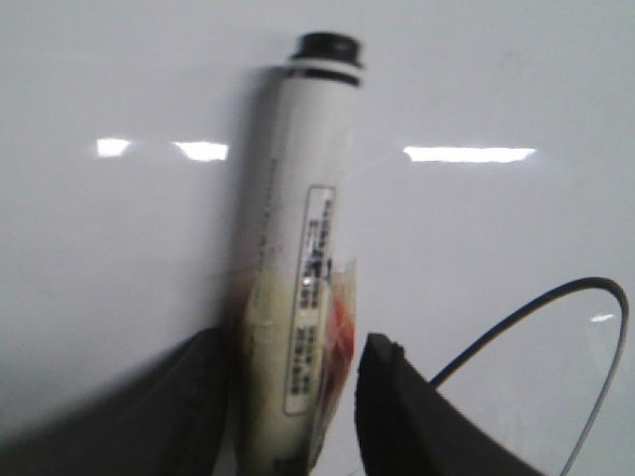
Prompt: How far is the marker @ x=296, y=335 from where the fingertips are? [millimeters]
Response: around 21 millimeters

